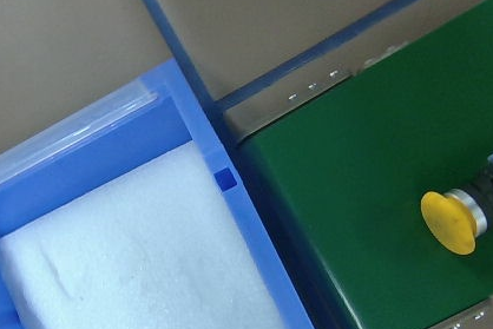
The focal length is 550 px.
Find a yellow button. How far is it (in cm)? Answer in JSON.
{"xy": [448, 217], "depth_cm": 29.6}
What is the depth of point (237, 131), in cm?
41.3
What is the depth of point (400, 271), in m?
0.32
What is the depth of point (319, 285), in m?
0.34
